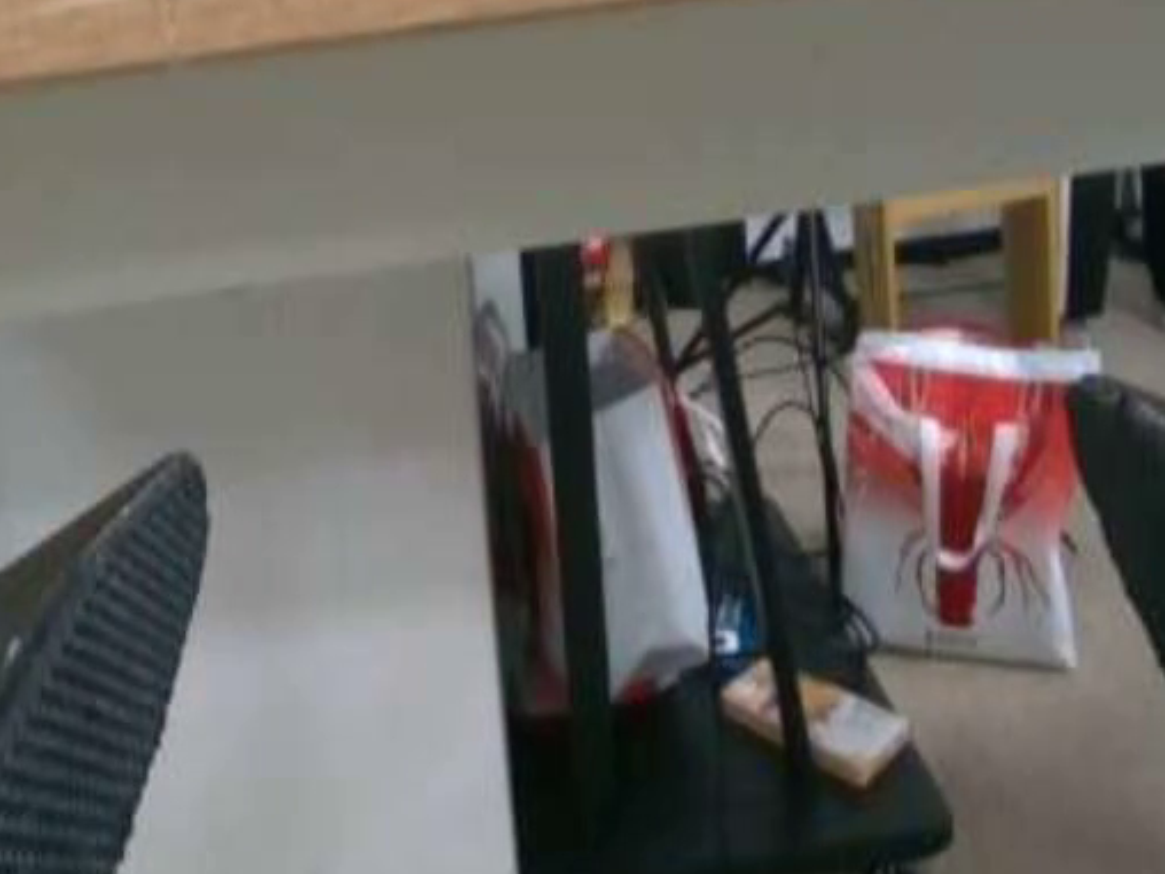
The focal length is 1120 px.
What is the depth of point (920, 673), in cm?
140.7
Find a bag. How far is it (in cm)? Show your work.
Location: (962, 478)
Endpoints: (848, 488), (1069, 504)
Apparent span = sqrt((1069 - 848)^2 + (504 - 488)^2) = 222 px
Real span ≈ 25.7 cm
Distance from the camera = focal length * real span / apparent span = 1120 * 25.7 / 222 = 129.7 cm
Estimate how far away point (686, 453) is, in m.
1.214
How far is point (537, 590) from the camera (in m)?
1.208
